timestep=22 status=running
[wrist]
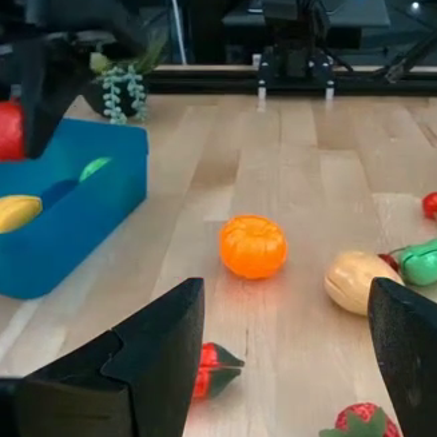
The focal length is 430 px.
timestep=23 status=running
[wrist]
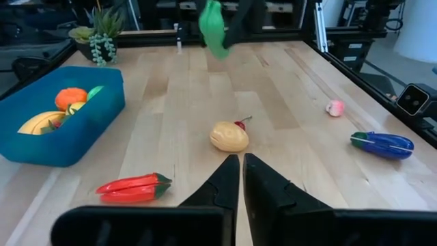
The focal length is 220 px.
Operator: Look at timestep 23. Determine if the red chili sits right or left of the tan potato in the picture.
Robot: Left
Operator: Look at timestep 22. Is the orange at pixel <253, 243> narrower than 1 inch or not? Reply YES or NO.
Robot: NO
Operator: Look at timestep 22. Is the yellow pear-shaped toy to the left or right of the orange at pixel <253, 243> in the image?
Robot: Right
